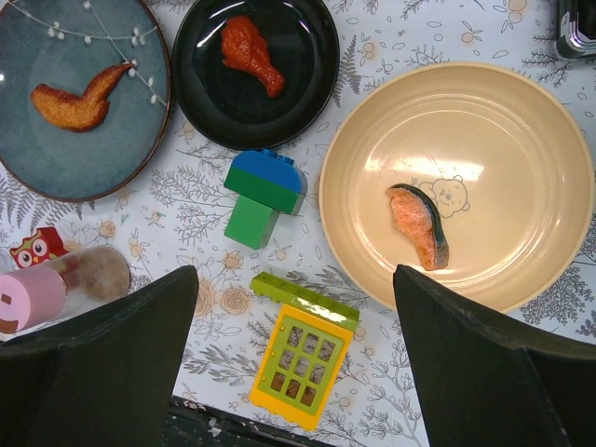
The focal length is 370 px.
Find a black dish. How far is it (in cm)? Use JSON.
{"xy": [224, 101], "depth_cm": 33.1}
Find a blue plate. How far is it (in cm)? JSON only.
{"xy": [54, 46], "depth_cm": 35.8}
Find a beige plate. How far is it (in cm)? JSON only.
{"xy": [472, 134], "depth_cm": 29.2}
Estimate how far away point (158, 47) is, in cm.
32.0
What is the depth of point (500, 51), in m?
0.288
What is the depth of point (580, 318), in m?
0.291
